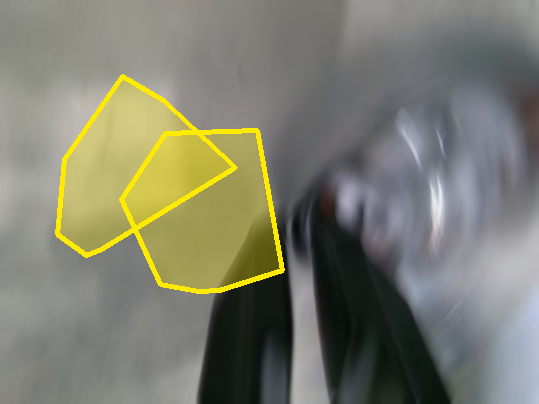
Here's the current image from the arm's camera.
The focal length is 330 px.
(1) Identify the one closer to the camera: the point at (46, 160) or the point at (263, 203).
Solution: The point at (46, 160)
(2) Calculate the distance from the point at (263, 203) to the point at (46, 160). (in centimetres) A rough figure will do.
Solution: 6 centimetres
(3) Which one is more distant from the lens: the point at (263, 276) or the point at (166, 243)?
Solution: The point at (166, 243)
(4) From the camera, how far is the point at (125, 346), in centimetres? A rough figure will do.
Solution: 10 centimetres
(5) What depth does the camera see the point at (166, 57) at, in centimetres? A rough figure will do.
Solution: 8 centimetres
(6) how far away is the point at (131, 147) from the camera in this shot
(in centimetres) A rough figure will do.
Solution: 8 centimetres
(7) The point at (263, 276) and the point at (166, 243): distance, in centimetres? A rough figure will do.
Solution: 4 centimetres
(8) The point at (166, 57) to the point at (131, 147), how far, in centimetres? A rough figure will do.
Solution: 2 centimetres
